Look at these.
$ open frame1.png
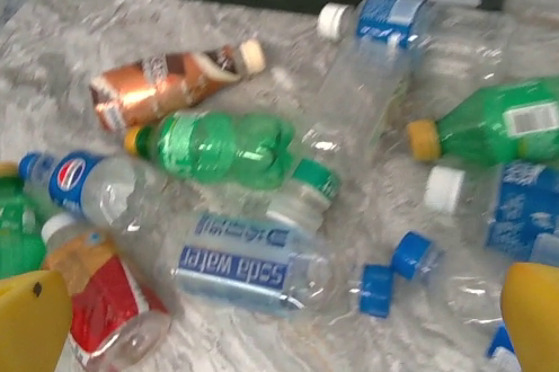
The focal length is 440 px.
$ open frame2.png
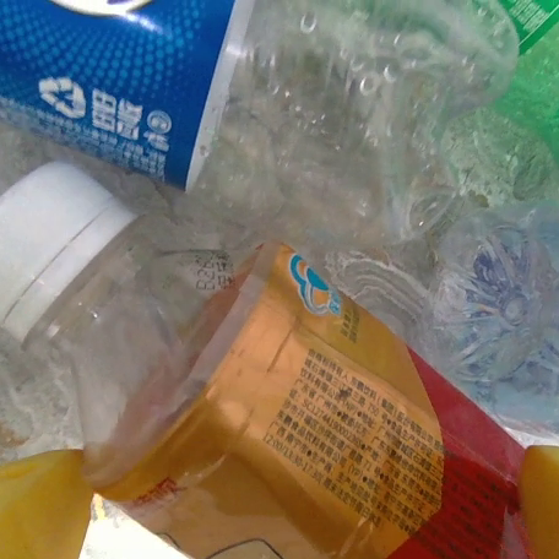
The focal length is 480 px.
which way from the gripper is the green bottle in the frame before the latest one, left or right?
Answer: left
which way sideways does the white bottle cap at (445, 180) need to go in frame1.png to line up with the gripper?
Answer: left
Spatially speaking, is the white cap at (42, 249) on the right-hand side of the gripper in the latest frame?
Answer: no
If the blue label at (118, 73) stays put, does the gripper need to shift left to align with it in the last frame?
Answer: yes
